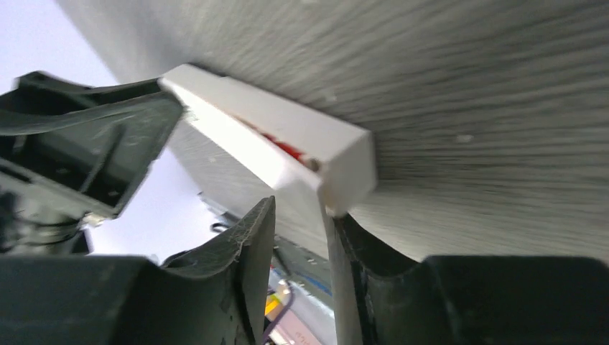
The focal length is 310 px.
<question>Check if the spot at <302, 192> is closer to camera than the spot at <358, 277>. Write 1 for yes and 0 for no.</question>
<answer>0</answer>
<question>How far are the spot at <302, 192> and the spot at <358, 277> from each other, in millimetres? Roughly is fine. Digits only.</question>
<answer>51</answer>
<question>Can you tell how far the spot at <402, 325> is from the camera, in millimetres? Roughly is fine. Digits only.</question>
<answer>48</answer>
<question>Is the spot at <30, 96> further away from the camera than the spot at <575, 227>? Write 1 for yes and 0 for no.</question>
<answer>1</answer>
<question>The spot at <380, 209> is it farther from camera than the spot at <83, 195>? Write 1 for yes and 0 for no.</question>
<answer>0</answer>
